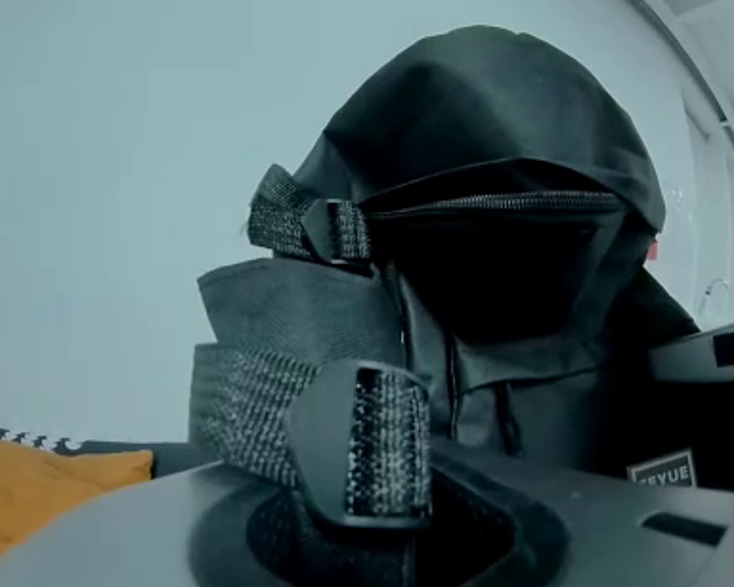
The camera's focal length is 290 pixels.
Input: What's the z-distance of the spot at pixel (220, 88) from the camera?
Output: approx. 47.1 centimeters
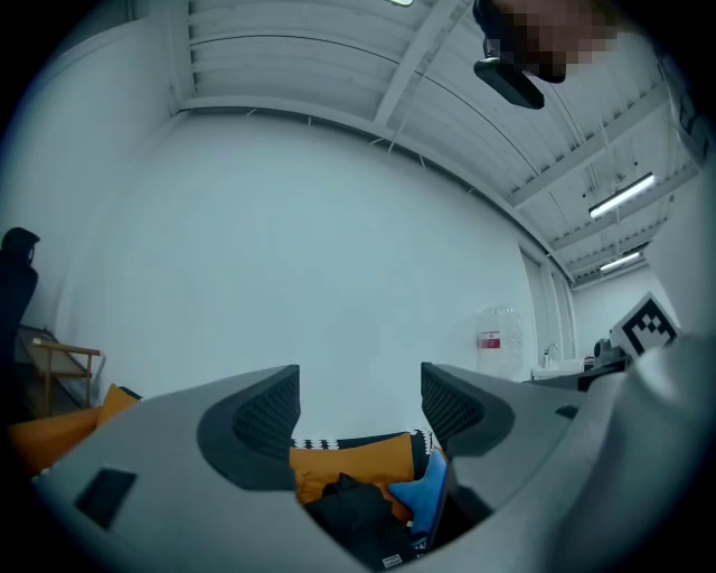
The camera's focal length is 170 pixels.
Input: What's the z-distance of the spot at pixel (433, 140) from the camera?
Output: approx. 125.8 centimeters
